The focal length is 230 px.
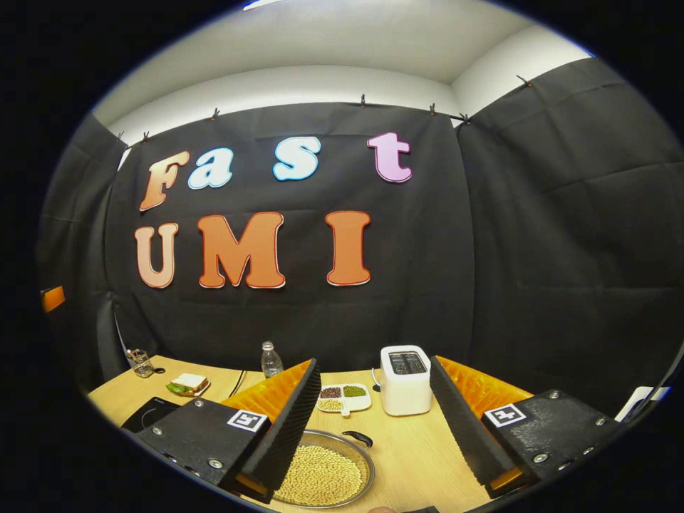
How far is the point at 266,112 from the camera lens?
34.44 inches

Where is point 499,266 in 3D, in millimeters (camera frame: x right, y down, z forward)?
(614, 44, 747)

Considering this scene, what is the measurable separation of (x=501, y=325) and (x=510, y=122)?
998 mm

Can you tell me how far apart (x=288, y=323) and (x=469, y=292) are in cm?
76.0

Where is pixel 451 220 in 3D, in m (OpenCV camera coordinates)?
(0.464, -0.179, 0.889)

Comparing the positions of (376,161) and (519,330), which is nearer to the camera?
(519,330)

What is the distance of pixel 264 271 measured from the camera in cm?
80.3

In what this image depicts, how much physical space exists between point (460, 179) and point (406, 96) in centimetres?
80.0

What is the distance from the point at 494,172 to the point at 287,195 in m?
0.884

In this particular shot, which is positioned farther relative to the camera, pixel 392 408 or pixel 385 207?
pixel 385 207

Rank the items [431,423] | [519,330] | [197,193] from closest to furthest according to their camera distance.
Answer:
[431,423]
[519,330]
[197,193]

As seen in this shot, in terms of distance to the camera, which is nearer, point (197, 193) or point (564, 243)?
point (564, 243)

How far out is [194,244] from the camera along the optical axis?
2.601 ft

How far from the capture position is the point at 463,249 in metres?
0.877

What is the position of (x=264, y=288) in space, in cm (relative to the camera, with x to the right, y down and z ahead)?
(-28.8, 13.0, 80.7)

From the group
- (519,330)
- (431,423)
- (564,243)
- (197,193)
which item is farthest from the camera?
(197,193)

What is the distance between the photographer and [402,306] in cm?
85.2

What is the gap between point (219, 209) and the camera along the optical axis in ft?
2.662

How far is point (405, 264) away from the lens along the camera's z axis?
0.865 metres

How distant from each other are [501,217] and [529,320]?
1.548 feet

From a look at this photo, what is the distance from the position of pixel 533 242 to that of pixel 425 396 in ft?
2.191

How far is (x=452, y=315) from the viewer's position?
84.9 cm

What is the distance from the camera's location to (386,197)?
879 millimetres
